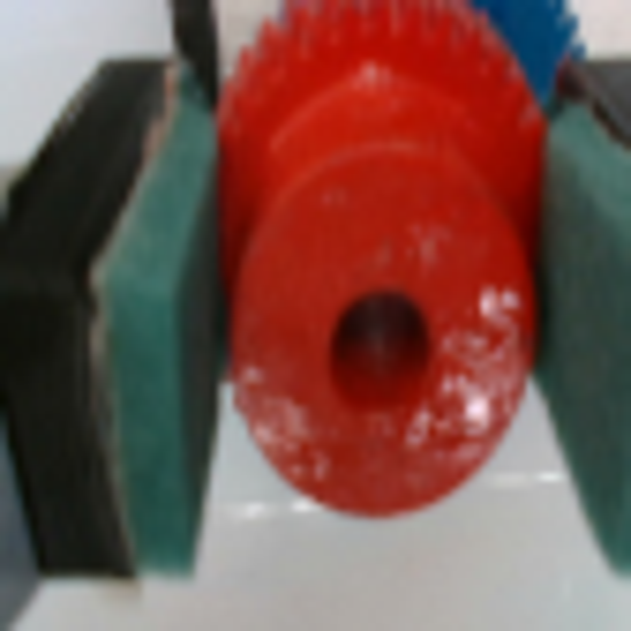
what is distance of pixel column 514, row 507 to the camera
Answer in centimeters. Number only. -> 33.2
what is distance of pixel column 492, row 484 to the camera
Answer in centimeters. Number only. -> 32.6
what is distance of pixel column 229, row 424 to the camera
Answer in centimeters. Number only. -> 31.8
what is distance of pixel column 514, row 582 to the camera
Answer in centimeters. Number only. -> 35.7
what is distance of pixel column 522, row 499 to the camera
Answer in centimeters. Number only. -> 33.0
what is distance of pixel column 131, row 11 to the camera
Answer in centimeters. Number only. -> 29.8
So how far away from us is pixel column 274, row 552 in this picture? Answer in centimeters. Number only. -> 34.1
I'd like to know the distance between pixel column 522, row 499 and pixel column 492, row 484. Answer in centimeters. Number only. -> 2.4
